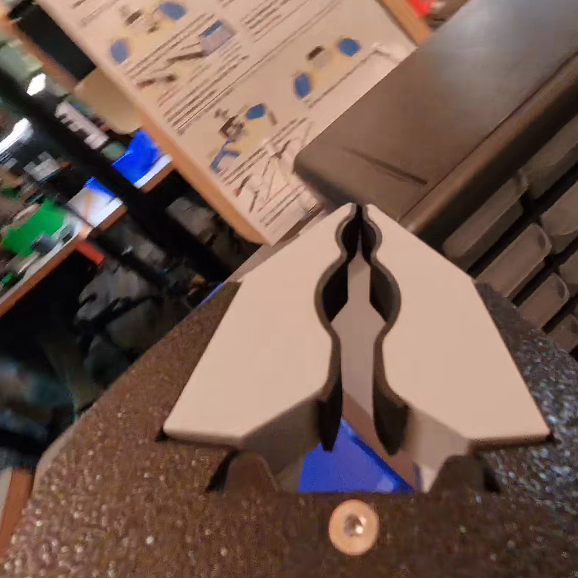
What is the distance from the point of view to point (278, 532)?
0.05 meters

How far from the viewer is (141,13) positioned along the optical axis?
0.45m

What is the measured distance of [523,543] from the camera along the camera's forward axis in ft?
0.16

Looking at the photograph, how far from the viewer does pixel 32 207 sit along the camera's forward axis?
1.85m

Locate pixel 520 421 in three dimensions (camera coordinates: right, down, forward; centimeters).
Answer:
(3.9, 2.2, 6.3)

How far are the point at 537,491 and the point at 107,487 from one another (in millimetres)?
61

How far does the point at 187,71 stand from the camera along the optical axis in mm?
456

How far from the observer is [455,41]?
0.24 m

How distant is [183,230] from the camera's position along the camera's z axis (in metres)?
0.88

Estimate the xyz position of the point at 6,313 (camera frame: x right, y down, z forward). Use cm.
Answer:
(-105.0, 7.0, 179.1)

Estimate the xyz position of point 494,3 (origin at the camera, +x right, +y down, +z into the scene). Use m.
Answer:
(0.142, -0.198, 0.238)

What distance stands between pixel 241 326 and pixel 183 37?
1.570 feet

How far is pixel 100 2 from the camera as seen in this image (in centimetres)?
45.5

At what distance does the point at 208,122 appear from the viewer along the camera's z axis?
46.5 cm
